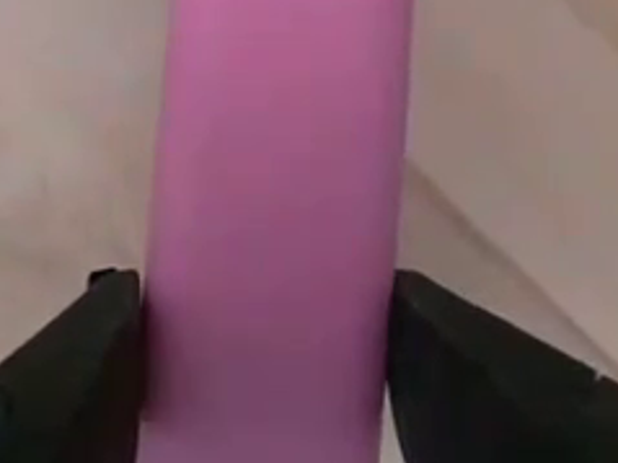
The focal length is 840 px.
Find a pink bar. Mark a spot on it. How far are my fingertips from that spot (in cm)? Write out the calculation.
Where the fingertips would meet: pixel (271, 317), depth ~ 11.0 cm
Pink bar: pixel (285, 86), depth ~ 9.8 cm
Ahead = object depth - fingertip depth = 9.8 - 11.0 = -1.2 cm
Right of the fingertips ~ 0.1 cm
Down from the fingertips ~ -2.9 cm
Straight-line distance = sqrt(ahead**2 + right**2 + down**2) = sqrt((-1.2)**2 + 0.1**2 + (-2.9)**2) = 3.1 cm
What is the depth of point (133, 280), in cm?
10.4
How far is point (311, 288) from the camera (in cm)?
9.8
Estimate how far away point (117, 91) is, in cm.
17.0
